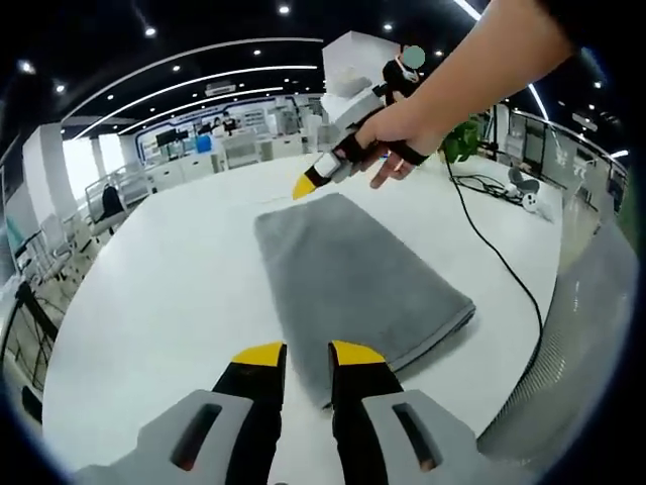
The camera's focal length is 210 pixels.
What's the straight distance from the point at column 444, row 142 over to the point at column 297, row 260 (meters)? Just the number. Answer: 0.700
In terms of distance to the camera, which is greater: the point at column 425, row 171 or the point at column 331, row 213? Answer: point at column 425, row 171
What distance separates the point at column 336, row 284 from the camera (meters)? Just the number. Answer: 0.254
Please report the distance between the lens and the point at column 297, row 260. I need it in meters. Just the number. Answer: 0.300
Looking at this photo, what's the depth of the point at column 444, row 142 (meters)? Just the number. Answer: 0.609
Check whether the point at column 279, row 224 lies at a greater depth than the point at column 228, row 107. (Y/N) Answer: N
